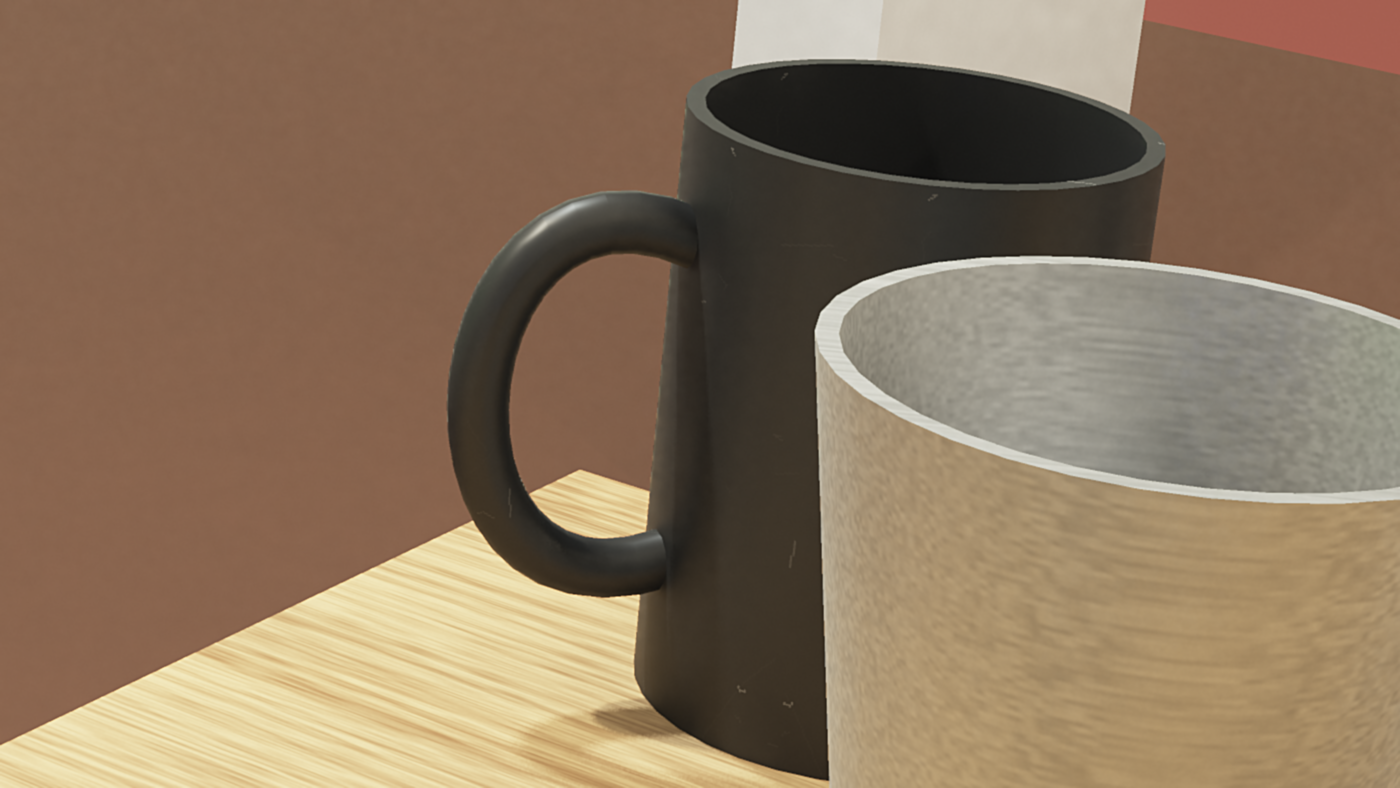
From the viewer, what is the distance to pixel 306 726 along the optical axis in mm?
508

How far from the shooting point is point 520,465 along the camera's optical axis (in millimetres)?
3033

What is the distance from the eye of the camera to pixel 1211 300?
0.441 m

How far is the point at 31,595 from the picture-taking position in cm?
265.1

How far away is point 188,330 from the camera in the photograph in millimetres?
3307

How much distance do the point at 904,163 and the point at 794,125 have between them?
0.022 meters

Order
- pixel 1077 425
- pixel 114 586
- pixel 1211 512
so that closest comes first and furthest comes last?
pixel 1211 512
pixel 1077 425
pixel 114 586

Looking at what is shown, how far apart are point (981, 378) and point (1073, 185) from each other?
54mm

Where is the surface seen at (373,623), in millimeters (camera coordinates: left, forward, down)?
(56, 548, 39)

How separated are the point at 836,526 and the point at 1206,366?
0.239 ft

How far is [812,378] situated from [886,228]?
0.027 m

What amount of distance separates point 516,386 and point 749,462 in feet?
9.018

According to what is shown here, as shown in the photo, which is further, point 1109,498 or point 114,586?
point 114,586

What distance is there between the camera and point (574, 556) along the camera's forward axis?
51.3 centimetres

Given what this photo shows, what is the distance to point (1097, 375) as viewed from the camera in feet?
1.457

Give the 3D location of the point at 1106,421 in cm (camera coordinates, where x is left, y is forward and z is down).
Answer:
(-5.7, 44.5, 0.4)

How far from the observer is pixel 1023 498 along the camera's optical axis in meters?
0.366

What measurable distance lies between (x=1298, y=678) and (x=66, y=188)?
347.0cm

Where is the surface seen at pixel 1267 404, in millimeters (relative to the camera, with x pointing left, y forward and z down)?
(-78, 440, 1)

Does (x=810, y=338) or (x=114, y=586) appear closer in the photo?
(x=810, y=338)

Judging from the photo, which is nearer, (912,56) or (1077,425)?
(1077,425)

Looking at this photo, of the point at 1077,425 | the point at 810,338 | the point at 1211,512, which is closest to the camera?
the point at 1211,512

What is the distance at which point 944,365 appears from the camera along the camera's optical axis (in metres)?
0.435
